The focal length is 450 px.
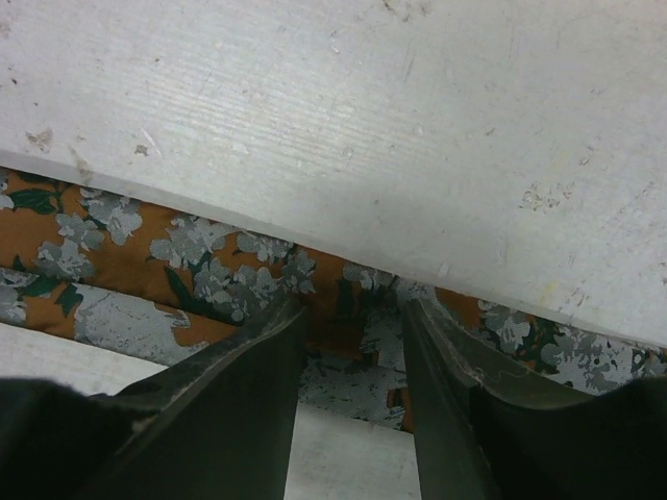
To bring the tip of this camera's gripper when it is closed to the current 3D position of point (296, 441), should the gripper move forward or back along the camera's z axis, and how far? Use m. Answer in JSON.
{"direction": "forward", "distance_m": 0.020}

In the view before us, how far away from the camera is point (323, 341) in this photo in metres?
0.160

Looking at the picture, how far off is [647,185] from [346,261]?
0.377 ft

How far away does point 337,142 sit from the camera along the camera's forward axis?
0.514ft

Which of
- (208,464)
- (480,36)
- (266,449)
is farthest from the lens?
(480,36)

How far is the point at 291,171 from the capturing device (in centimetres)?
15.8

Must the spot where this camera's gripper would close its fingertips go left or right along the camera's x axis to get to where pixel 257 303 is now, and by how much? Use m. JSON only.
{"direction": "left", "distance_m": 0.032}

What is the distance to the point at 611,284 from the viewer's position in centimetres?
16.3

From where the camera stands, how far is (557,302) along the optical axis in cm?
16.4

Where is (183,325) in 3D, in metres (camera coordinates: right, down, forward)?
(-0.051, 0.026, 0.159)

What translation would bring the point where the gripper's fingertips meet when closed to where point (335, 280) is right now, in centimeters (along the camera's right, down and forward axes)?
(-0.6, -0.7, 0.7)

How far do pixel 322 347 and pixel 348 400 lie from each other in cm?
2.3

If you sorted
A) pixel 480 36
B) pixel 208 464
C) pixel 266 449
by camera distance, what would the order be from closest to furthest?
pixel 208 464 → pixel 266 449 → pixel 480 36

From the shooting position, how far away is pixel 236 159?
157mm

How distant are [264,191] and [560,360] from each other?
122mm

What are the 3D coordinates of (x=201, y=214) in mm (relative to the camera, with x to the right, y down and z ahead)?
(-45, -12, 159)

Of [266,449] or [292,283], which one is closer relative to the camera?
[266,449]

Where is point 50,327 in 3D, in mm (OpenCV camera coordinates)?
(-97, 27, 161)

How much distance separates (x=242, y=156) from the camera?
157mm

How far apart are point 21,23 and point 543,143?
0.180 meters

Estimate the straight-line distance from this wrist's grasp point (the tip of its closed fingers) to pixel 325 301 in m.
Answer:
0.012

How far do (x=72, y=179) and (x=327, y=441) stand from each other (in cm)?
12.9

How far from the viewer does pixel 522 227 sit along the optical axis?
161 mm

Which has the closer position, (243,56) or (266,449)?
(266,449)

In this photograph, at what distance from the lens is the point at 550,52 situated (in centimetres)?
15.3

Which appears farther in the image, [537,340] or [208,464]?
[537,340]

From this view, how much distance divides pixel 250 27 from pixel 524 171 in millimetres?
107
